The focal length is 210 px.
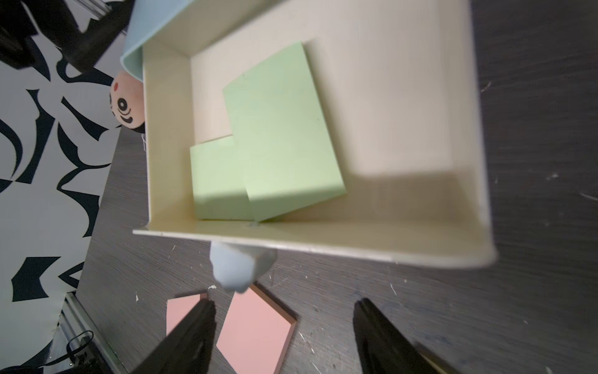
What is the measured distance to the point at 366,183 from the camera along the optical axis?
0.325ft

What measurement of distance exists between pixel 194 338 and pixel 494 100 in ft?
0.765

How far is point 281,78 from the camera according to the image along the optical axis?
0.115 metres

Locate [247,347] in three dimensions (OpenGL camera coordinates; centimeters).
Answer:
(-4.4, -15.8, -22.4)

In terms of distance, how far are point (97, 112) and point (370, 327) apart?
84.1 centimetres

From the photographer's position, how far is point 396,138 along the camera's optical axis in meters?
0.094

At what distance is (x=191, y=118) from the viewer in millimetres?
163

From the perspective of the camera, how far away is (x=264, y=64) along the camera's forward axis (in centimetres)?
12.0

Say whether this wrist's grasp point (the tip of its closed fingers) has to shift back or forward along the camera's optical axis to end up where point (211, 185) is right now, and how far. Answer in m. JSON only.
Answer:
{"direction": "forward", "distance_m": 0.053}

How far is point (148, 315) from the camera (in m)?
0.353

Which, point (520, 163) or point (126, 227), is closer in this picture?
point (520, 163)

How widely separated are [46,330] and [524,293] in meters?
0.942

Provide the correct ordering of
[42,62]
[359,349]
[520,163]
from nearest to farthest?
[359,349]
[520,163]
[42,62]

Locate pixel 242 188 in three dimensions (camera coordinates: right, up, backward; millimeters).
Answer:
(-29, 0, -132)

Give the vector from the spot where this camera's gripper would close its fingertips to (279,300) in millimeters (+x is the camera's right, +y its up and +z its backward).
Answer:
(-11, -61, -129)

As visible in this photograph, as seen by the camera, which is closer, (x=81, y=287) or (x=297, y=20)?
(x=297, y=20)

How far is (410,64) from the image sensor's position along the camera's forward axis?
0.092 m

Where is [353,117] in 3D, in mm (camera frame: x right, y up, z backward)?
(32, 33, -103)

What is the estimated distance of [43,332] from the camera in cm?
55.0

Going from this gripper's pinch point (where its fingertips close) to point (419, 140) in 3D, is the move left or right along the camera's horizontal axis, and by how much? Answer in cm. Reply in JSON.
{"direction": "right", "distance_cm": 5.5}

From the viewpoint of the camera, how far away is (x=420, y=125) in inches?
3.51

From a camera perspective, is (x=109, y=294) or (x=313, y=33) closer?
(x=313, y=33)

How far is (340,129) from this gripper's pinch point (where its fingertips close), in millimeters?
83

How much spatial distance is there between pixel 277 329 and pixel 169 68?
23.2 cm

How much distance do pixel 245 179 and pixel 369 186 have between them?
0.068 meters

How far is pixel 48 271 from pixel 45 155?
0.932ft

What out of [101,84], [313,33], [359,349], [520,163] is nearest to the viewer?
[359,349]
